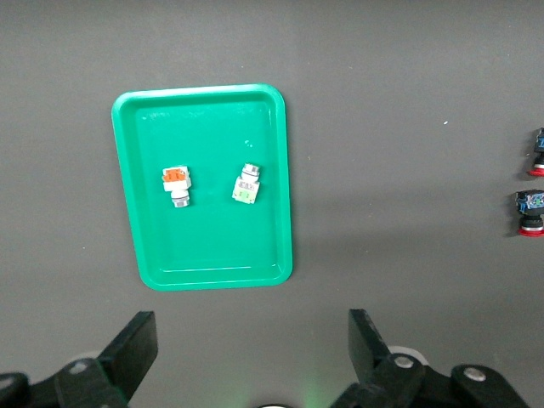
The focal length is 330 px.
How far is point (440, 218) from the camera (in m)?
0.572
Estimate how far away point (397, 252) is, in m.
0.588
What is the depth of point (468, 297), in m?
0.613
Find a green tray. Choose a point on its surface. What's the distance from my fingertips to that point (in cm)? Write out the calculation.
Where the fingertips would meet: at (253, 332), depth ≈ 16.4 cm
Green tray: at (219, 242), depth ≈ 58.0 cm
Forward = object depth - fingertip depth = 58.0 - 16.4 = 41.6 cm
Right of the fingertips ≈ -8.6 cm
Down from the fingertips ≈ -0.1 cm
Straight-line distance = √(forward² + right² + down²) = √(41.6² + (-8.6)² + (-0.1)²) = 42.5 cm
